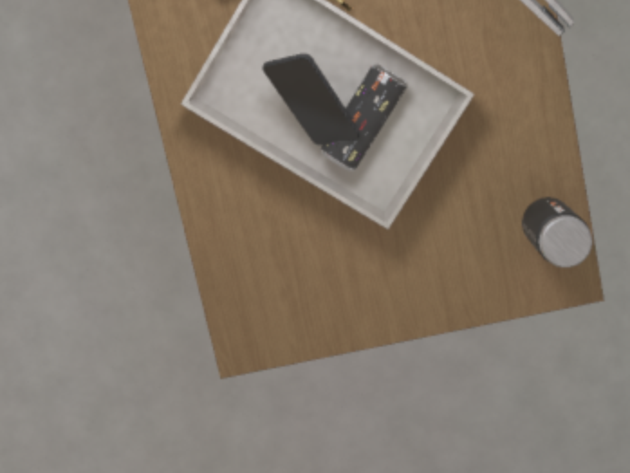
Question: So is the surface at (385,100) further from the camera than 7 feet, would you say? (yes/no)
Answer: no

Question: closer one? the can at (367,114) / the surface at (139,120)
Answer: can at (367,114)

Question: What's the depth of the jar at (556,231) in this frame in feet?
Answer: 4.0

